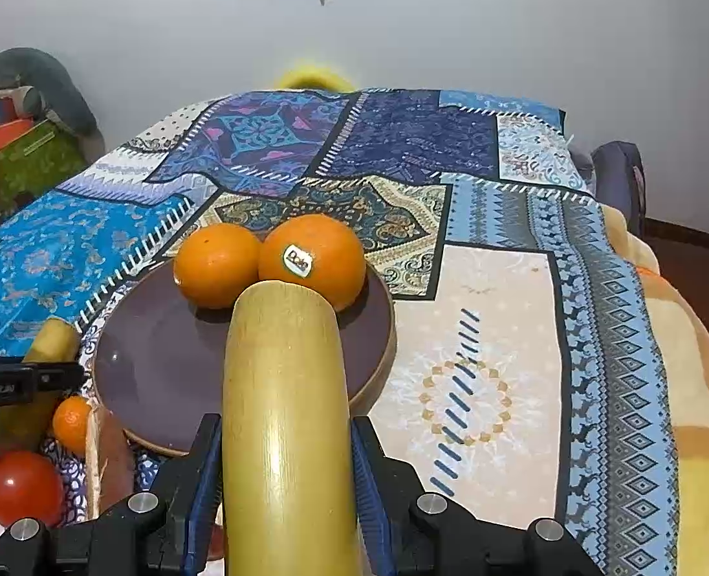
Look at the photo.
**camera to the small orange located at (72, 416) distance pls
(1) 3.0 in
(2) 6.6 in**
2

**Where along the depth axis is the red tomato located at (22, 488), counting from the camera?
(1) 3.3 in
(2) 11.5 in
(3) 7.5 in
(4) 5.0 in**
4

**Range to the plate located at (164, 374)?
(1) 8.7 in
(2) 14.4 in
(3) 5.3 in
(4) 3.2 in**
1

**Which is nearer to the camera, would you say: pixel (589, 449) or pixel (401, 101)?
(1) pixel (401, 101)
(2) pixel (589, 449)**
2

**What's farther from the viewpoint: pixel (411, 301) or pixel (132, 180)?
(1) pixel (411, 301)
(2) pixel (132, 180)**
2

**Camera-to-pixel (326, 423) range?
(1) 3.9 in
(2) 5.8 in**
1

